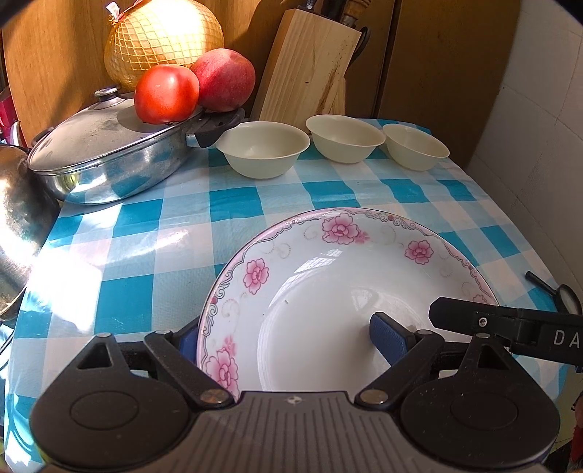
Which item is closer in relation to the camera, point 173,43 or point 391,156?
point 173,43

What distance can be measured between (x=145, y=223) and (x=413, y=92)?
1.861 ft

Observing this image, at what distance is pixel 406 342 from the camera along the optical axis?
10.0cm

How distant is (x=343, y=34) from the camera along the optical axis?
1.005 ft

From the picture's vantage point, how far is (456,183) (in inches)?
15.04

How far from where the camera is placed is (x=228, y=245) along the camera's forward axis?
0.820ft

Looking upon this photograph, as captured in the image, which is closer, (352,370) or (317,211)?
(352,370)

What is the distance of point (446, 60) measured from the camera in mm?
412

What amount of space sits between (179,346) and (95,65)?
1.679 feet

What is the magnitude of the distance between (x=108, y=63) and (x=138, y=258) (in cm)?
26.3

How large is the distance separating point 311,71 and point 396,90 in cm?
23.1

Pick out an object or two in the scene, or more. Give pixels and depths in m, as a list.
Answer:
- lidded steel pan [109, 160]: 0.210 m
- blue-and-white checked counter [145, 233]: 0.250 m

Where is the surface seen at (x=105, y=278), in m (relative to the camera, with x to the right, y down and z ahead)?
(-0.175, 0.026, 0.208)

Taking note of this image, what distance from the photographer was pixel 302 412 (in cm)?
5.5

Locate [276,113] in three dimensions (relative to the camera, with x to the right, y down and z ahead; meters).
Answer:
(-0.027, -0.218, 0.392)

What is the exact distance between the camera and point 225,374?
0.386 ft

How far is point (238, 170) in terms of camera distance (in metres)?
0.309

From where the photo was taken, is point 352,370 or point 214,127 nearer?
point 352,370
